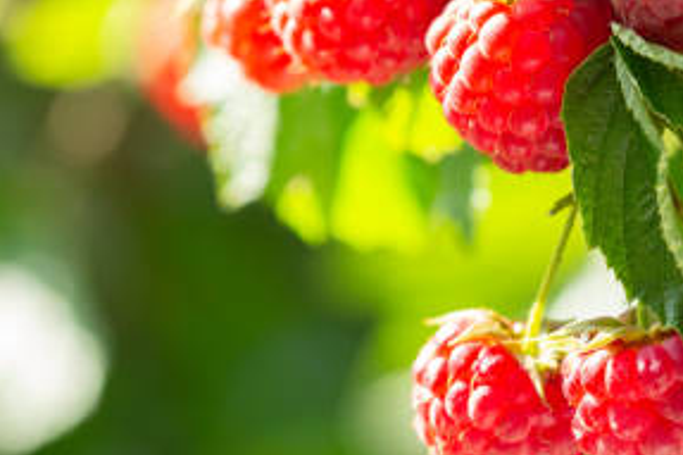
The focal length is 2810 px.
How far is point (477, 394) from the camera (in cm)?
30.2
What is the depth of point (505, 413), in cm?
30.1
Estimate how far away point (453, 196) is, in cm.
37.6
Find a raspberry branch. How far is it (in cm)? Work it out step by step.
Pixel: (550, 275)
Edges: (529, 337), (574, 198)
Span in the image = √((574 − 529)² + (337 − 198)²) = 146 px
Real span ≈ 1.6 cm
Distance = focal length × real span ÷ span in the image = 2810 × 1.6 ÷ 146 = 30.8 cm
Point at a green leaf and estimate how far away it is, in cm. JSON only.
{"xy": [636, 206], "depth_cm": 28.0}
